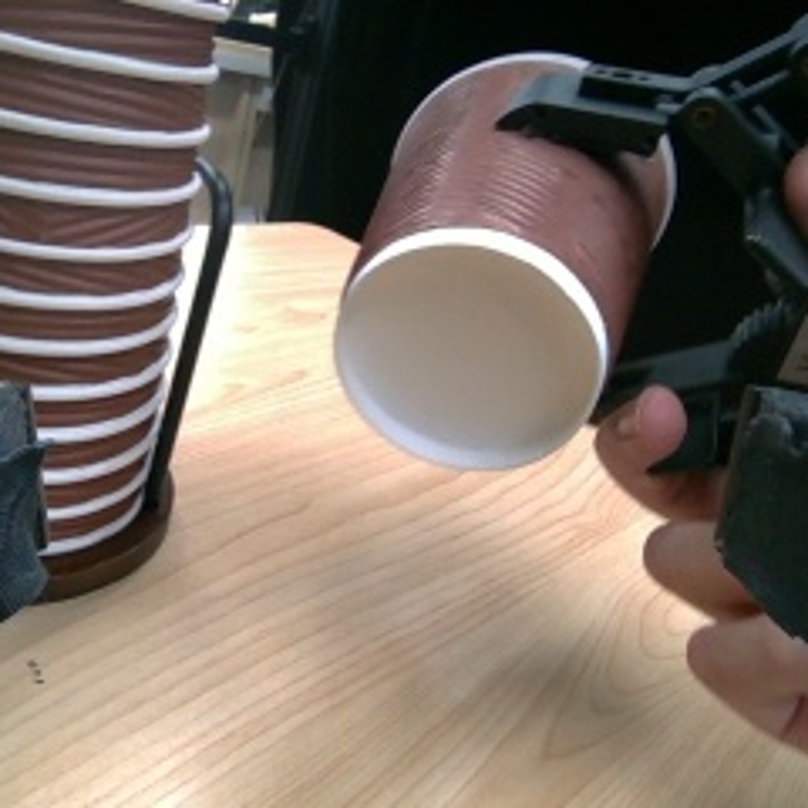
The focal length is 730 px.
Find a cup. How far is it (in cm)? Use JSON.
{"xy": [486, 287], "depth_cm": 15.2}
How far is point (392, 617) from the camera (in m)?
0.255
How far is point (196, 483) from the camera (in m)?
0.300
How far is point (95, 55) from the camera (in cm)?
16.5
